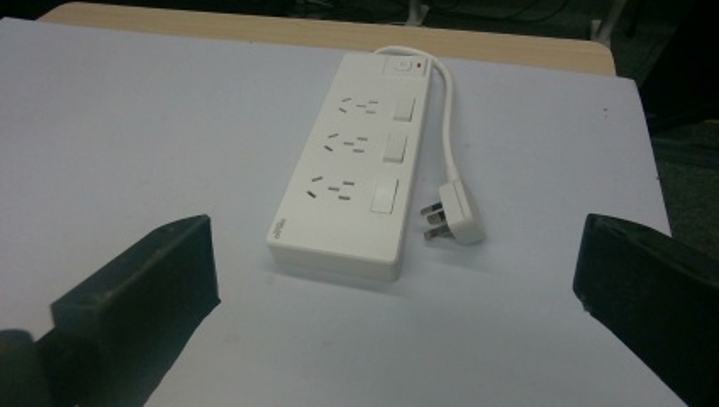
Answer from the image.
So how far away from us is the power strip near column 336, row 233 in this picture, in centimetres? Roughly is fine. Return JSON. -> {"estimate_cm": 23}
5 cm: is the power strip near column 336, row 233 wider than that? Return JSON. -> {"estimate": true}
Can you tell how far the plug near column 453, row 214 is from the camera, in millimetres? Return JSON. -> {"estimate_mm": 226}
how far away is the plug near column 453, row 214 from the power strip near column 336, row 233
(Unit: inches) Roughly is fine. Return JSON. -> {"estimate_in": 3}
